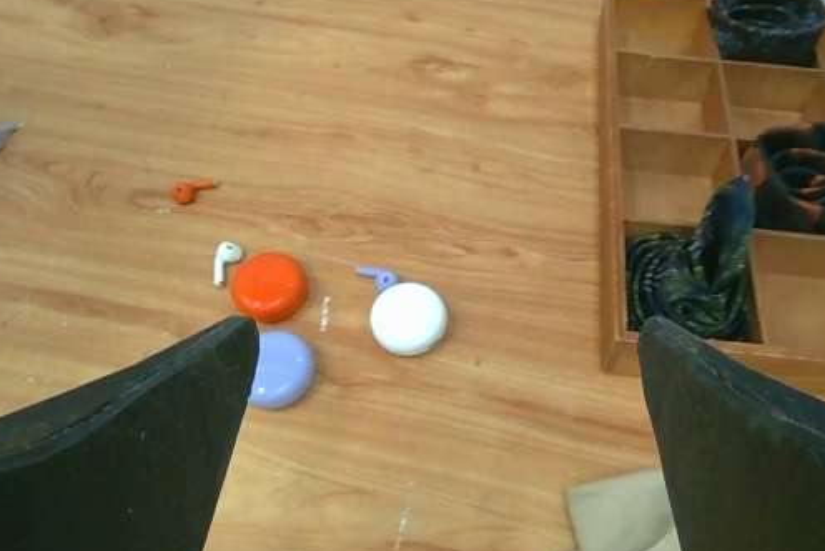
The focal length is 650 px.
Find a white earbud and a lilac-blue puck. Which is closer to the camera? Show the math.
White earbud: at (230, 253), depth ≈ 45.0 cm
Lilac-blue puck: at (285, 372), depth ≈ 39.1 cm
Depths: 39.1 < 45.0
Closer to the camera: lilac-blue puck
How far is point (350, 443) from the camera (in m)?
0.387
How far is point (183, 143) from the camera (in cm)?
51.8
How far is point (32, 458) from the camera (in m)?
0.075
